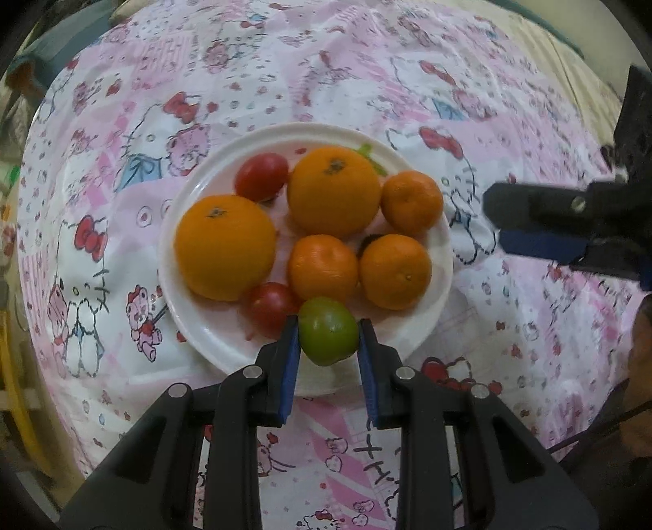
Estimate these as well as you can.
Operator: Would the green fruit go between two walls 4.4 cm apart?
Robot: Yes.
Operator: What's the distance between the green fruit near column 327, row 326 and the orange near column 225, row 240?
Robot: 6.6 cm.
